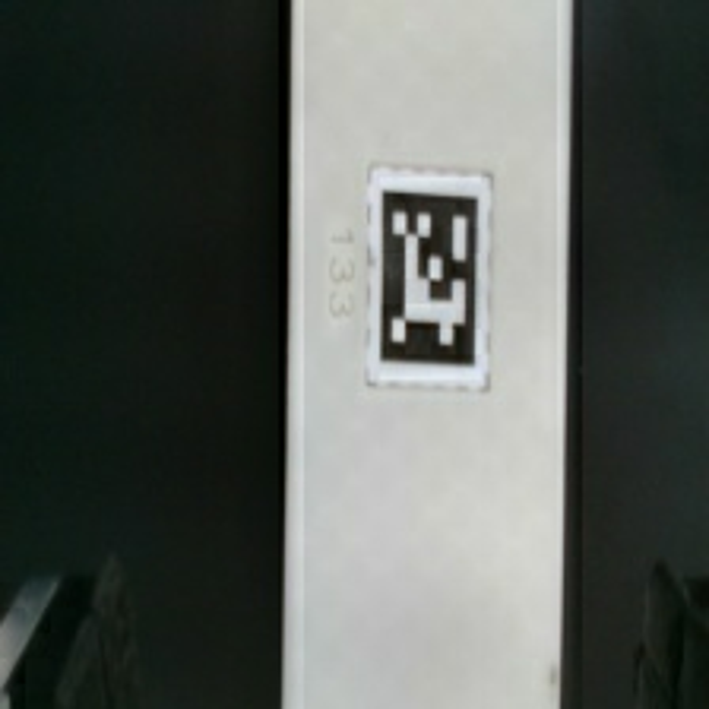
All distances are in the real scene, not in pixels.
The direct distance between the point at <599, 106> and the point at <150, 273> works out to 0.12 metres.
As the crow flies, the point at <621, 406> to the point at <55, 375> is 0.15 metres.
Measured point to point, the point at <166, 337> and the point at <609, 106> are 0.12 metres apart.
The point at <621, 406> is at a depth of 0.14 metres.
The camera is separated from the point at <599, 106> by 0.14 metres.
